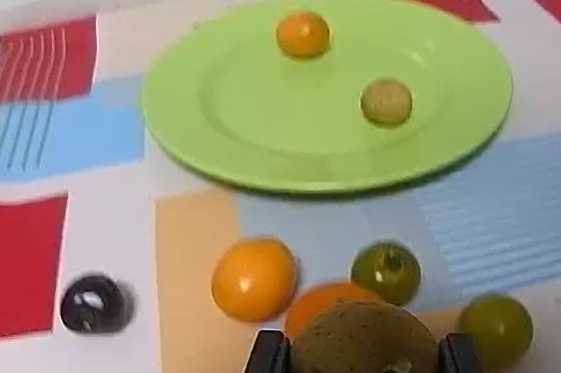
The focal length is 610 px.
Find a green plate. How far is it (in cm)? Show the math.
Location: (246, 114)
Opposite edges: (142, 92), (511, 92)
Apparent size = 511 - 142 = 369 px
Real size ~ 21.3 cm
Distance = focal length * real size / apparent size = 610 * 21.3 / 369 = 35.2 cm
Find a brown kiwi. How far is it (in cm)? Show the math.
Location: (361, 361)
Opposite edges: (290, 369), (436, 369)
Apparent size = 436 - 290 = 146 px
Real size ~ 2.7 cm
Distance = focal length * real size / apparent size = 610 * 2.7 / 146 = 11.3 cm
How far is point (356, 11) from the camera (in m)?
0.422
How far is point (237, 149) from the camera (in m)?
0.308
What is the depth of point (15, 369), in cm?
21.9
